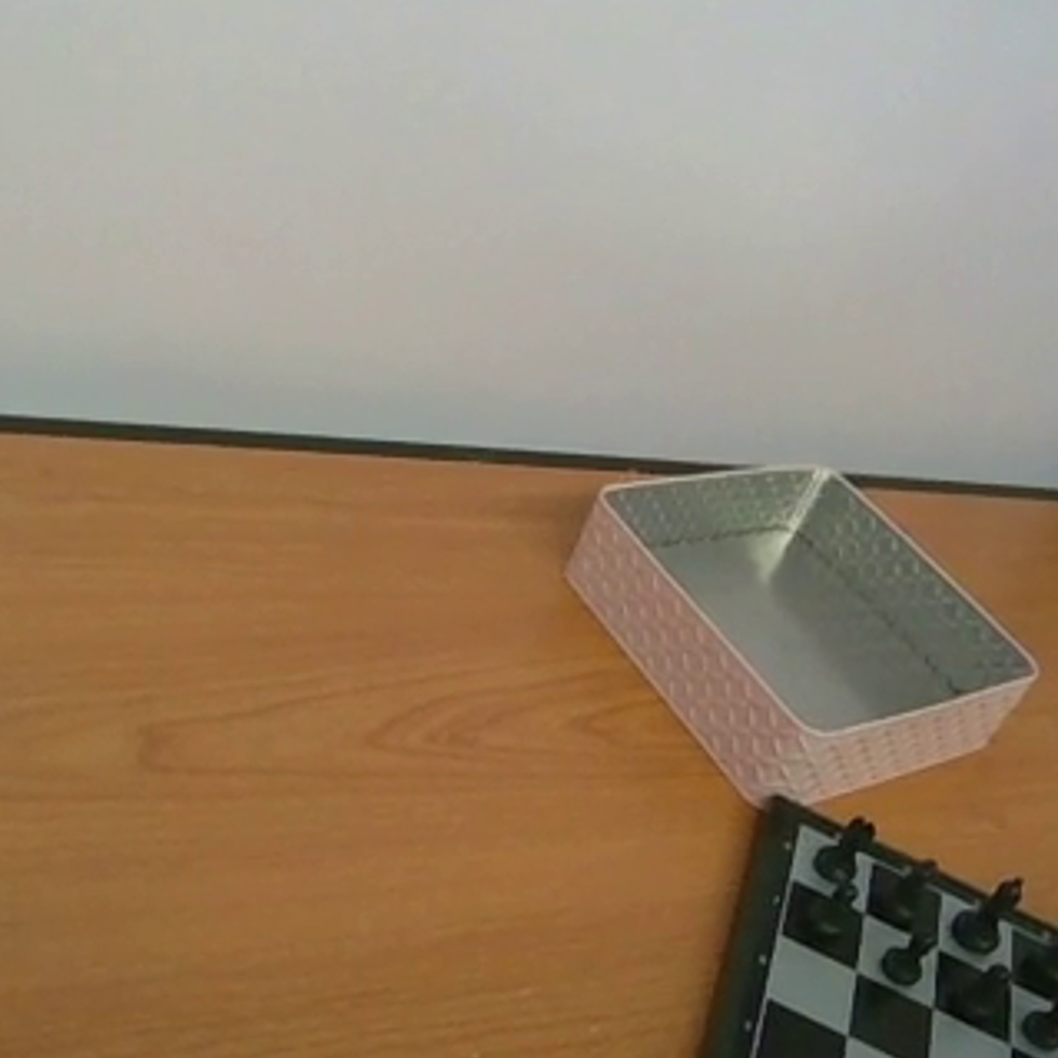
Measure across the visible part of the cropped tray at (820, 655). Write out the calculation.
Physical span ≈ 19.6 cm
Edges: (634, 480), (928, 764)
Apparent span = sqrt((928 - 634)^2 + (764 - 480)^2) = 409 px
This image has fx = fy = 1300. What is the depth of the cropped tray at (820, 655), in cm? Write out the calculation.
Depth = focal length * physical span / apparent span = 1300 * 19.6 / 409 = 62.3 cm
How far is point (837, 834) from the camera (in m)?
0.543
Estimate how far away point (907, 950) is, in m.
0.491
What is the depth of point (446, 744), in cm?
53.6
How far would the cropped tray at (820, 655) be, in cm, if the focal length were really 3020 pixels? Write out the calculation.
Depth = focal length * physical span / apparent span = 3020 * 19.6 / 409 = 144.7 cm
